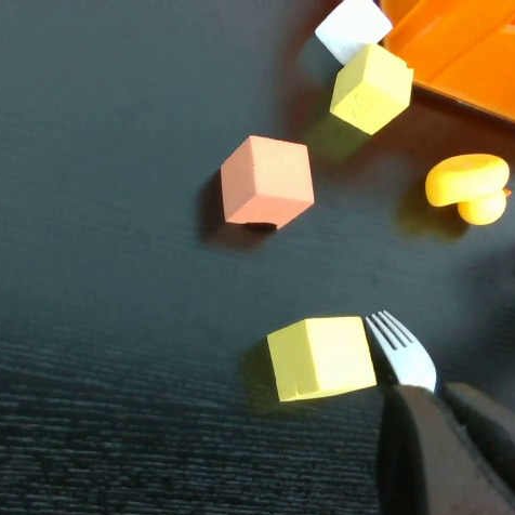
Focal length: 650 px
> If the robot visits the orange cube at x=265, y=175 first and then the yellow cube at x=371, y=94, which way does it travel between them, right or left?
right
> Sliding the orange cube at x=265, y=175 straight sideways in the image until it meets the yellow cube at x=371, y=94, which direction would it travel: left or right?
right
